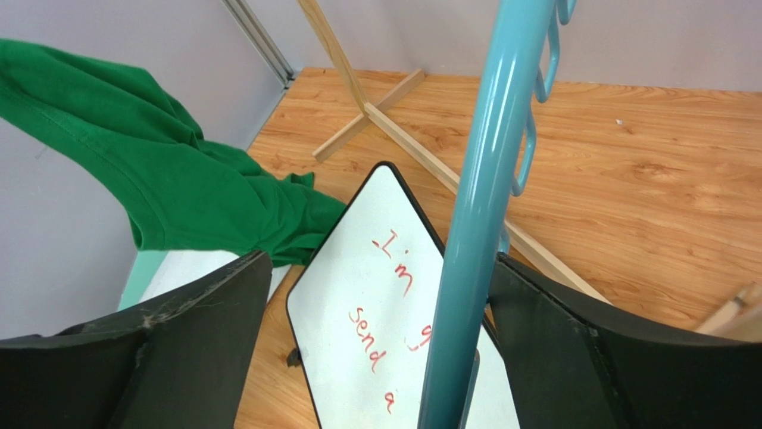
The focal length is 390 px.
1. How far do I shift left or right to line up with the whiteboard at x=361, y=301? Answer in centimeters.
1.7 to the left
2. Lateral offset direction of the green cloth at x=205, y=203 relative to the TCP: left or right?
left
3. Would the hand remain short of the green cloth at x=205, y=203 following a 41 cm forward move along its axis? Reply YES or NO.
NO.
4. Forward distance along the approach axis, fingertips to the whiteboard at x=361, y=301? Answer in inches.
4.7
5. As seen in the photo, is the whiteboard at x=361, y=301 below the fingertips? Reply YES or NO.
YES.
